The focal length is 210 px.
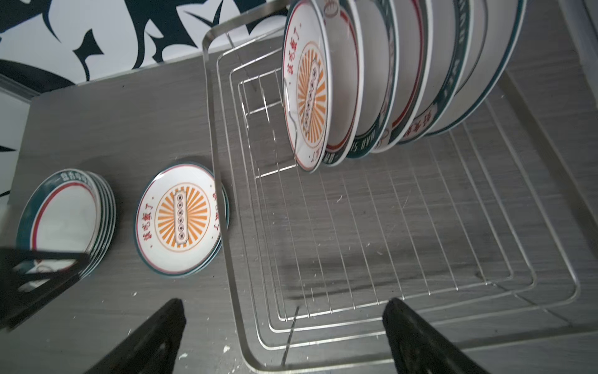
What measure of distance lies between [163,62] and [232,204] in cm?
38.0

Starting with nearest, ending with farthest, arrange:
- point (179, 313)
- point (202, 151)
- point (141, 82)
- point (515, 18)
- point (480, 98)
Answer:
1. point (179, 313)
2. point (515, 18)
3. point (480, 98)
4. point (202, 151)
5. point (141, 82)

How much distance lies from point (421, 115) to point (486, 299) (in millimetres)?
222

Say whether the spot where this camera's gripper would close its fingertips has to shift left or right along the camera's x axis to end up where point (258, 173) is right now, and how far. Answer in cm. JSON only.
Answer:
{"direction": "left", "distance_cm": 4.6}

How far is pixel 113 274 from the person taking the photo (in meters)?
0.389

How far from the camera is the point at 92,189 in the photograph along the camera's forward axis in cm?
38.7

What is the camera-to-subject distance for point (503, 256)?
10.14 inches

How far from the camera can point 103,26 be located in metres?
0.426

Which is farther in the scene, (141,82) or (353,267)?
(141,82)

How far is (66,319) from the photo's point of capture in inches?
15.61

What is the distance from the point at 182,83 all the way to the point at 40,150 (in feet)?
1.329

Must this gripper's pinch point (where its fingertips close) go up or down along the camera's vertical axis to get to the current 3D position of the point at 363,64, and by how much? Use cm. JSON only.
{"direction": "up", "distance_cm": 14.5}

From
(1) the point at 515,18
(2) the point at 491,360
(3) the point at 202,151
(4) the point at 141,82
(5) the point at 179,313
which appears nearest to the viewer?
(5) the point at 179,313

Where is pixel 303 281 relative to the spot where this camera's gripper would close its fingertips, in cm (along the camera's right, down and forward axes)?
(2.7, 7.6, 21.4)

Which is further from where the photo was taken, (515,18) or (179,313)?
(515,18)

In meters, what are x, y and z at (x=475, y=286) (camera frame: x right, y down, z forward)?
(0.220, 0.104, 0.241)

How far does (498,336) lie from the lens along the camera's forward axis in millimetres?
245

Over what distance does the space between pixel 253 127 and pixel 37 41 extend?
0.516m

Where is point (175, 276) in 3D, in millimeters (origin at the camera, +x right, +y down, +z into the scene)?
(-172, 128, 329)

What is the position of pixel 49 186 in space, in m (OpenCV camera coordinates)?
(-0.467, -0.007, 0.413)

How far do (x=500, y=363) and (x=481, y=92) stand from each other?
0.925ft

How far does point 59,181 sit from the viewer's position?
41.1 centimetres

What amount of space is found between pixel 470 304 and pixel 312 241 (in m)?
0.205

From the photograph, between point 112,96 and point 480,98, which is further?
point 112,96

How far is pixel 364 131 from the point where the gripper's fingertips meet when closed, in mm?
199

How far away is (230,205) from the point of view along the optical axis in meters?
0.359

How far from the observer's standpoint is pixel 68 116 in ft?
1.677
